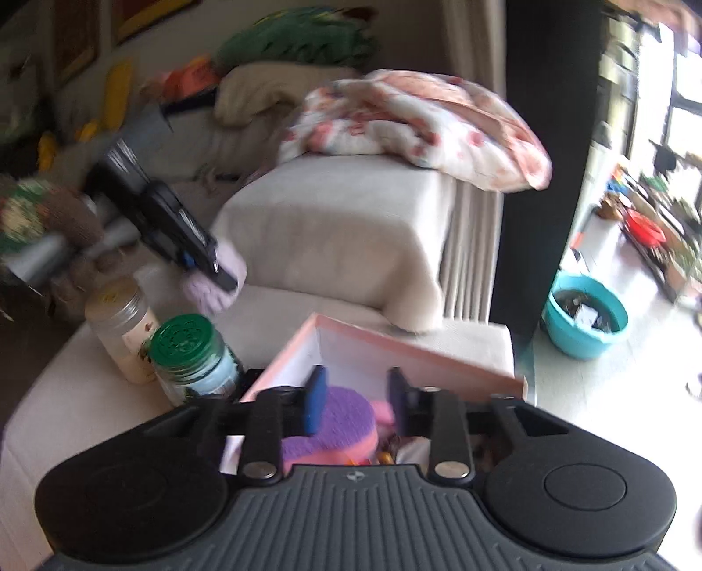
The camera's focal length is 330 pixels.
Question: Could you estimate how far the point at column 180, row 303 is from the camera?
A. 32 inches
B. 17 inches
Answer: B

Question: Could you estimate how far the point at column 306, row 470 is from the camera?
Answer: 2 inches

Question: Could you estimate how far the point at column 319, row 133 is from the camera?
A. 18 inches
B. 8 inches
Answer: A

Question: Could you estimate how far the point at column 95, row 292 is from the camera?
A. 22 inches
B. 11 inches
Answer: B

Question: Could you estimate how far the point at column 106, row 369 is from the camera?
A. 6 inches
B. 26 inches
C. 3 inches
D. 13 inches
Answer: D

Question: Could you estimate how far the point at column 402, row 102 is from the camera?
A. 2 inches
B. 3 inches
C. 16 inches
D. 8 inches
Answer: C

